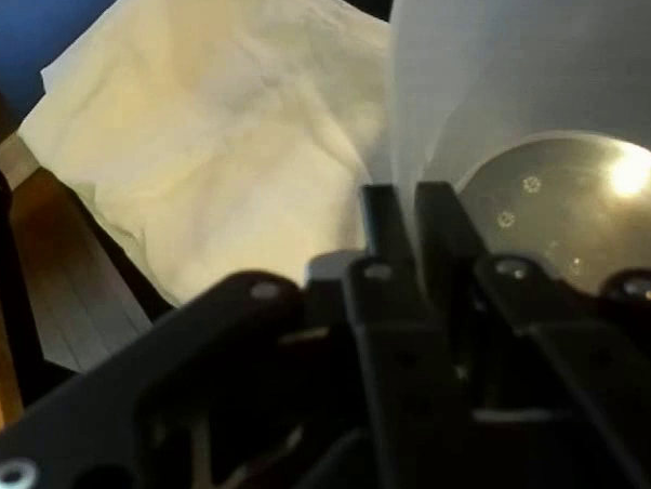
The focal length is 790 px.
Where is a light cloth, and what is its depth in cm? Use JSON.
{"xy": [204, 123], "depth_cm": 59.4}
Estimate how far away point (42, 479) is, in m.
0.08
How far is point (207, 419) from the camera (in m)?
0.10
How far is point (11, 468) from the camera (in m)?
0.09
